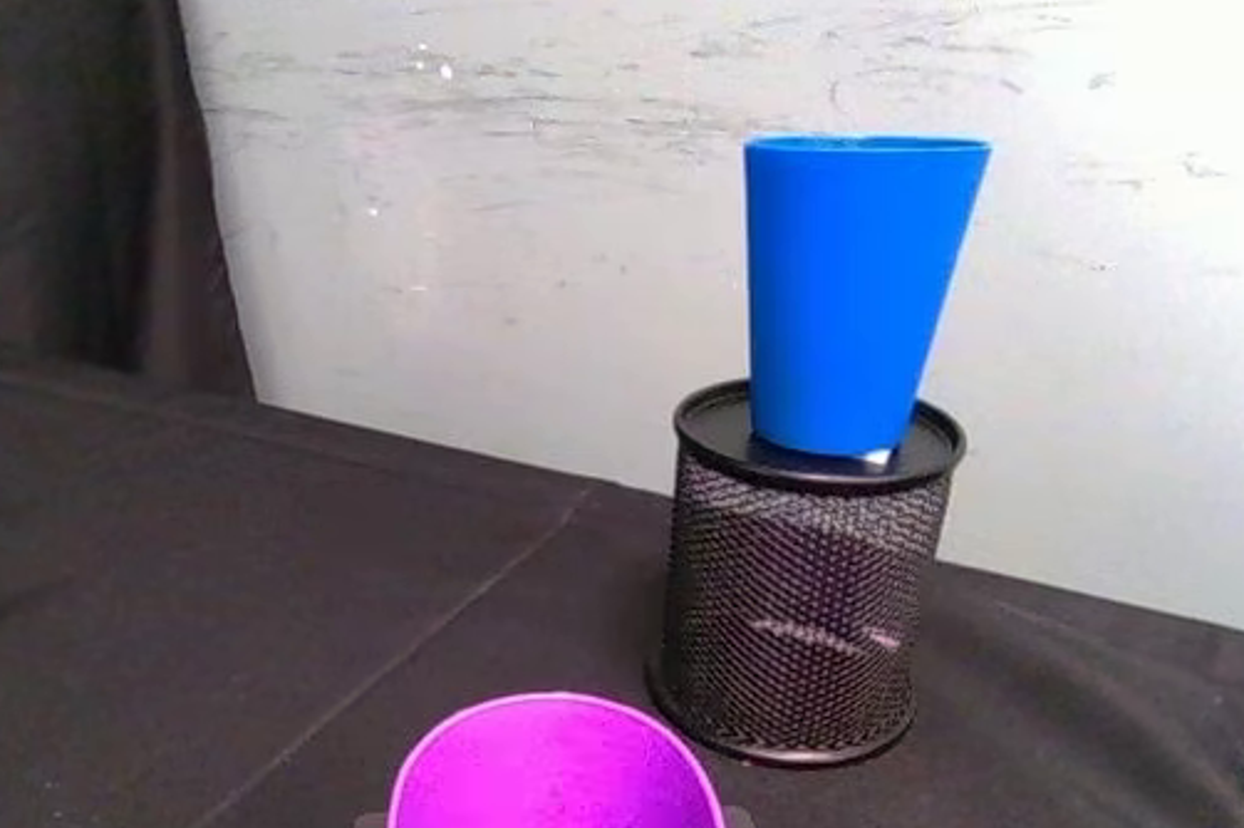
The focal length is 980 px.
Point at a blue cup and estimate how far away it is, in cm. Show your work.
Location: (856, 219)
Endpoints: (752, 296), (945, 296)
Size in pixels = 945 - 752 = 193 px
True size ~ 4.9 cm
Depth = focal length * true size / size in pixels = 980 * 4.9 / 193 = 24.9 cm
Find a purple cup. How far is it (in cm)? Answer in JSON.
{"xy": [558, 824], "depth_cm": 17.0}
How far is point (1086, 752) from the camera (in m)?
0.302
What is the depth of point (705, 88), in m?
0.652
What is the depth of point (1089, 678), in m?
0.336
